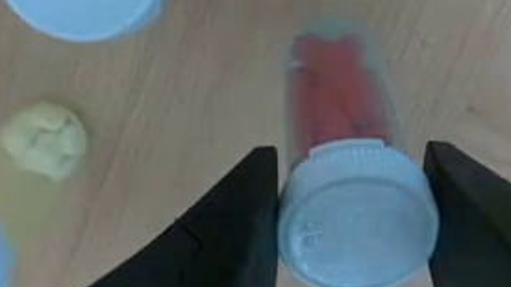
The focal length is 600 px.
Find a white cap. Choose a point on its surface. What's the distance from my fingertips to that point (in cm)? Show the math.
Where the fingertips would meet: at (341, 173), depth ≈ 10.9 cm
White cap: at (358, 221), depth ≈ 8.9 cm
Ahead = object depth - fingertip depth = 8.9 - 10.9 = -2.0 cm
Right of the fingertips ≈ 0.1 cm
Down from the fingertips ≈ 0.4 cm
Straight-line distance = √(ahead² + right² + down²) = √((-2.0)² + 0.1² + 0.4²) = 2.0 cm
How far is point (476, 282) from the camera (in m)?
0.077
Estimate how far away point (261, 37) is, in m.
0.155
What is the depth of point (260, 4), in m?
0.153
